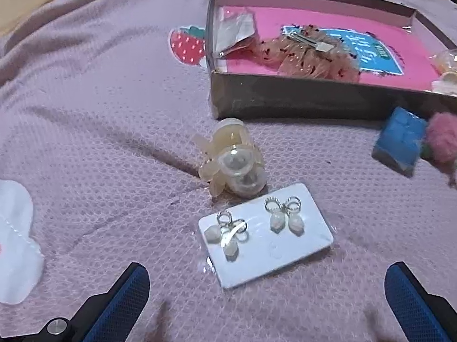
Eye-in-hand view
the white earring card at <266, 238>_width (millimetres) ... 41
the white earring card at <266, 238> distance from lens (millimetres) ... 153
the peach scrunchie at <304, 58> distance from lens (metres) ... 0.220
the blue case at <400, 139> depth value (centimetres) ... 18.6
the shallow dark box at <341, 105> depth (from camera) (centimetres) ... 20.6
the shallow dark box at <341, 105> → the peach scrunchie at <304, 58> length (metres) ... 0.053
